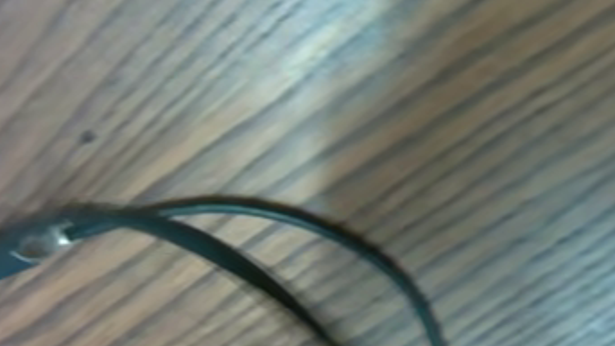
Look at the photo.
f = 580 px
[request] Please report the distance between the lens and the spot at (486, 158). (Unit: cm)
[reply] 13.9 centimetres
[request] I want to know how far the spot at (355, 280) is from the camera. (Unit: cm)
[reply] 15.7 centimetres
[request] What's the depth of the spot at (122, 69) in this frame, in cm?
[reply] 15.1 centimetres
